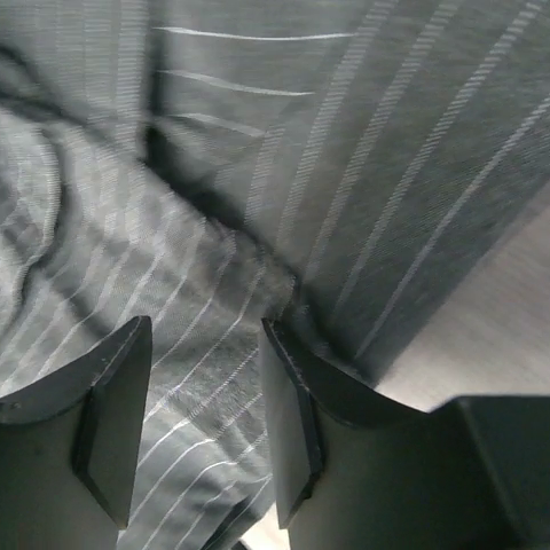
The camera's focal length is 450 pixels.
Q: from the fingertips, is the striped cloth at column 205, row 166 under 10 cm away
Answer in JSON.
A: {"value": true}
